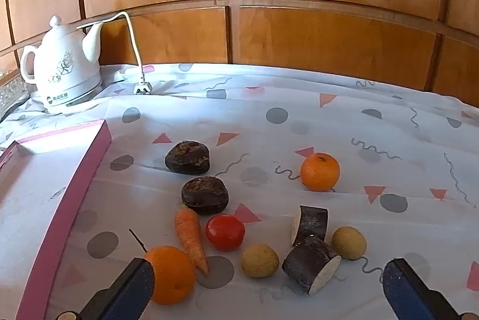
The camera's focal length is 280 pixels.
Of the carrot or the fruit at (320, 168), which one would someone be wrong to call the one on the right in this photo?
Answer:
The carrot
If the gripper ignored the item closer to the image's bottom edge, which of the fruit at (320, 168) or the tomato at (225, 230) would it pick?
Answer:
The fruit
Would the NumPy slice img[:, :img.shape[1] // 2] include the fruit at (320, 168)?
Answer:
No
